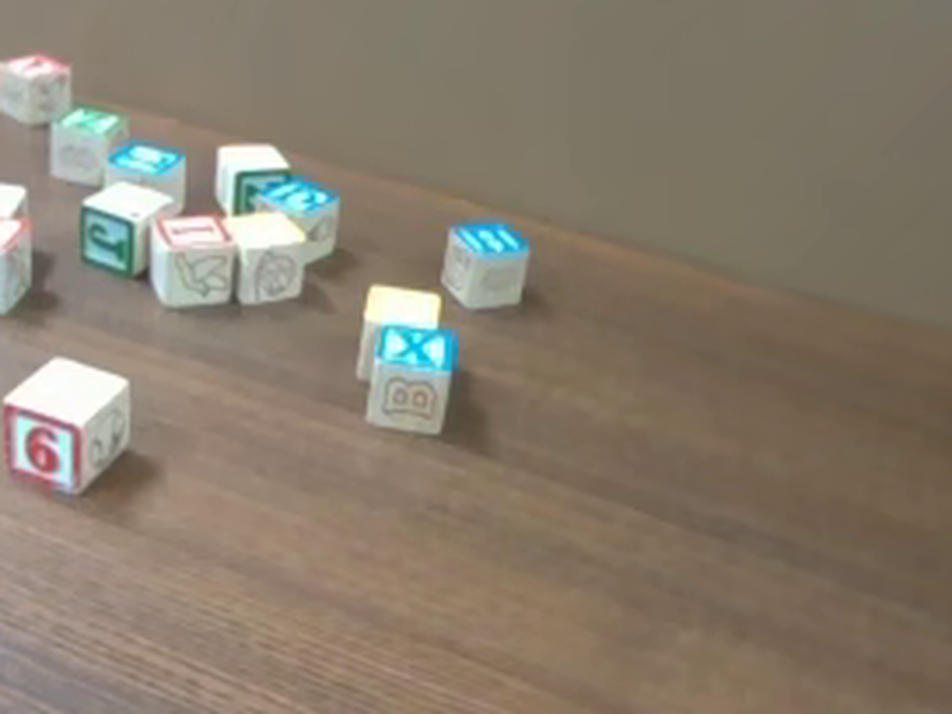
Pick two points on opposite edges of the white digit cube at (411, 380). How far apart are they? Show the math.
Actual size ≈ 3.8 cm
Endpoints: (406, 427), (418, 330)
Apparent size = √((418 − 406)² + (427 − 330)²) = 98 px
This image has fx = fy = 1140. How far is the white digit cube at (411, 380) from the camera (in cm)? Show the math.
Distance = focal length × actual size ÷ apparent size = 1140 × 3.8 ÷ 98 = 44.2 cm
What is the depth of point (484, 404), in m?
0.471
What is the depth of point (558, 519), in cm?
41.2
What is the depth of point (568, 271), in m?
0.600
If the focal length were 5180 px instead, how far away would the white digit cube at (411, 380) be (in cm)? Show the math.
Distance = focal length × actual size ÷ apparent size = 5180 × 3.8 ÷ 98 = 200.9 cm
